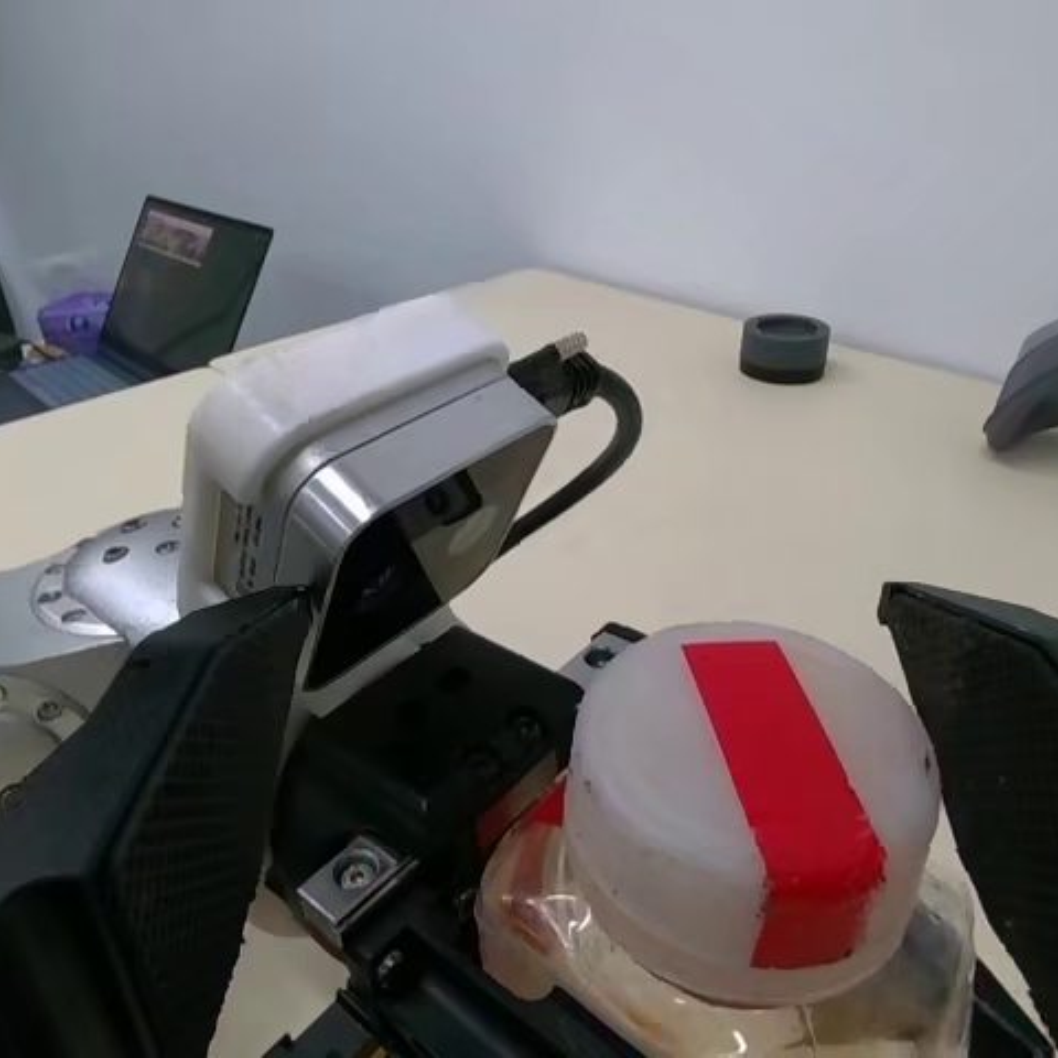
In the real scene, the bottle at (724, 887) and the white cap at (752, 803) are separated by 0.3 inches, point to point.
The breadth of the white cap at (752, 803) is about 1.3 inches.
